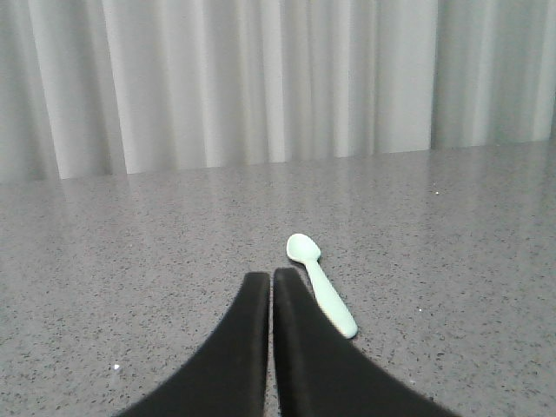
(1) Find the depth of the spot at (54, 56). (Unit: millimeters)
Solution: 710 mm
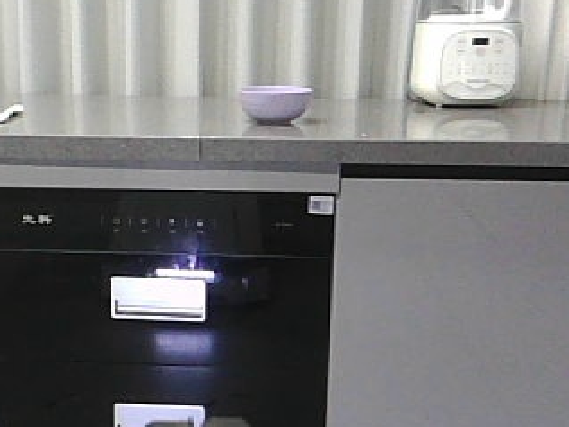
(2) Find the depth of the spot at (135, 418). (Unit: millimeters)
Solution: 1539 mm
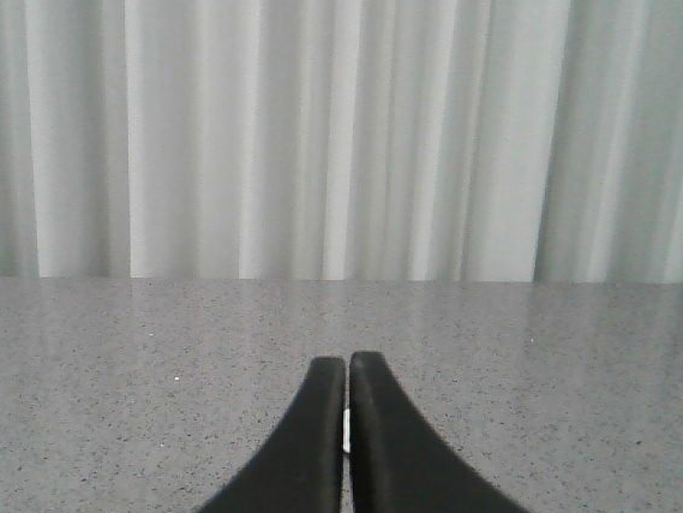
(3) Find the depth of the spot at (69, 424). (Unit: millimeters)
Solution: 462 mm
